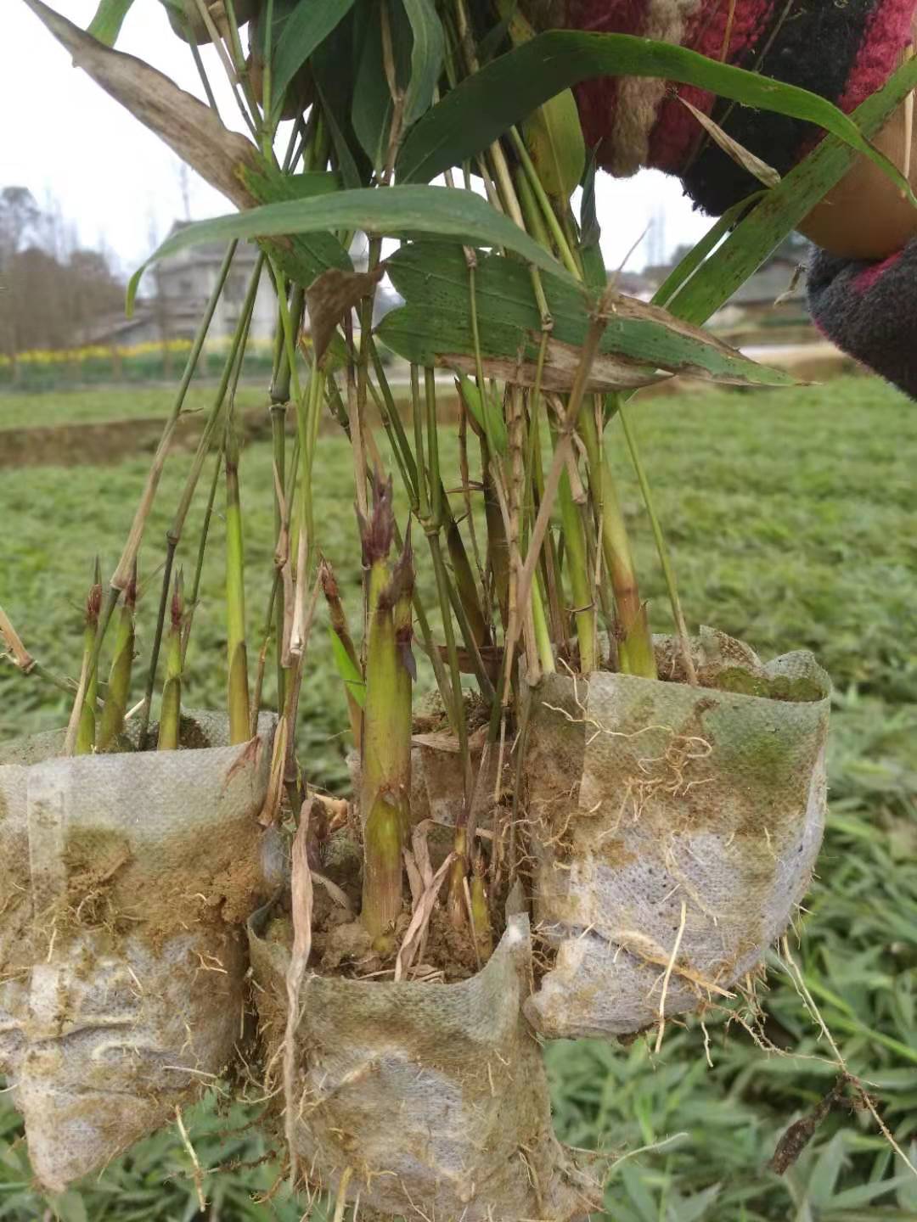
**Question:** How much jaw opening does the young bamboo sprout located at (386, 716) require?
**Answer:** Approx. 1.4 cm

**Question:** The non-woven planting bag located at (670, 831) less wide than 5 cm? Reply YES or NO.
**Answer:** NO

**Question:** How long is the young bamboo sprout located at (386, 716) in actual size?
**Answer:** Approx. 15.2 cm

